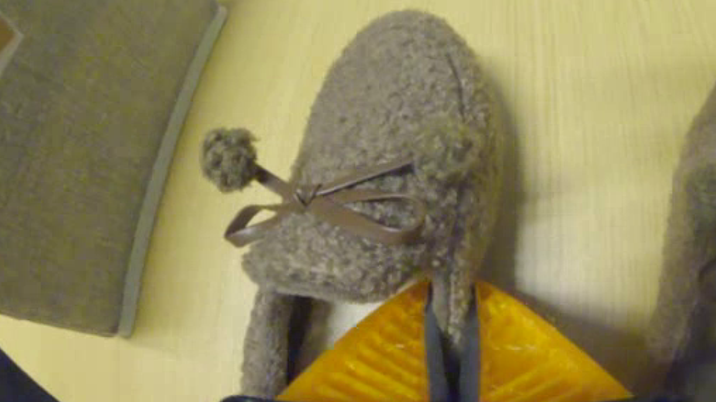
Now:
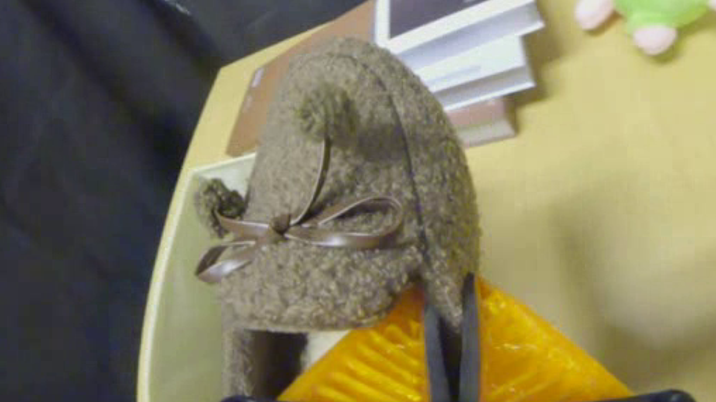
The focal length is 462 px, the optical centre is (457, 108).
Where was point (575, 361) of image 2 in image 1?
on the gripper
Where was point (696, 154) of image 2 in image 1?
out of view
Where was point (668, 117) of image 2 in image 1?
out of view
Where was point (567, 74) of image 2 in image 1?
out of view
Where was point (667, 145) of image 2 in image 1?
out of view
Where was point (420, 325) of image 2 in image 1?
on the gripper
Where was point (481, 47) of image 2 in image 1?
out of view
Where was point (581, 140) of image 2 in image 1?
out of view
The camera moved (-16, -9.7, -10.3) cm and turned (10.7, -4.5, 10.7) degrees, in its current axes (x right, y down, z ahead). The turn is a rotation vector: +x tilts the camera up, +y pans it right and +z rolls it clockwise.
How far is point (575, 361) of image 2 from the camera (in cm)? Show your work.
In image 1: it moves with the camera, so can't triangulate
Depth ~ 9.0 cm
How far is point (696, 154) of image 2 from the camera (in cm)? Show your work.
In image 1: out of view, so can't triangulate
Depth ~ 37.5 cm
